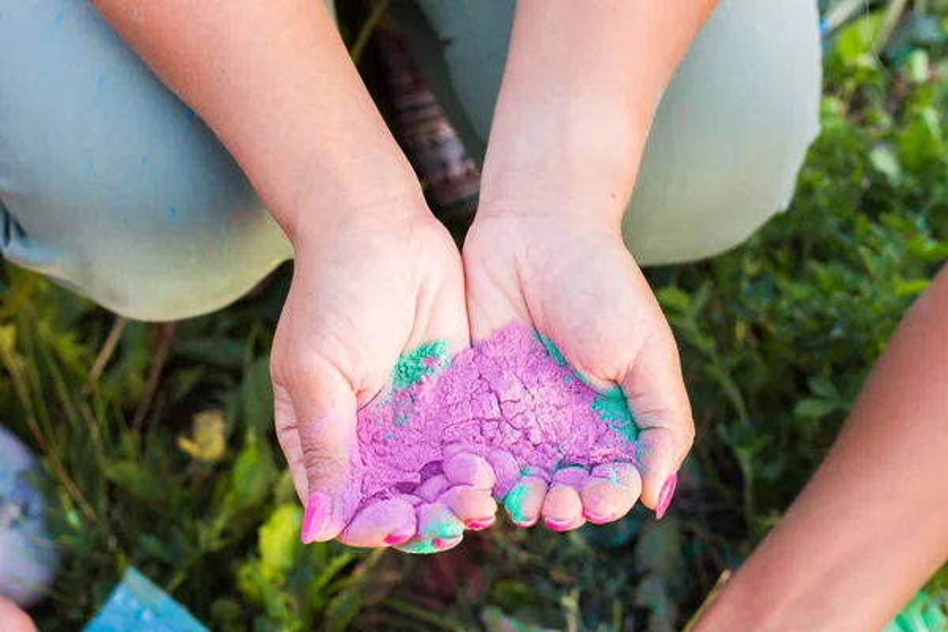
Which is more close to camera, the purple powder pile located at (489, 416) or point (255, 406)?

Pretty sure it's the purple powder pile located at (489, 416).

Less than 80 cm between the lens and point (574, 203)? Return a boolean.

True

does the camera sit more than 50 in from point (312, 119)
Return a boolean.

False

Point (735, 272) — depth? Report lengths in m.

About 0.783 m.

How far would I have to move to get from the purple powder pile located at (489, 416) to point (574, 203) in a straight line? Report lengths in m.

Somewhere around 0.098 m.

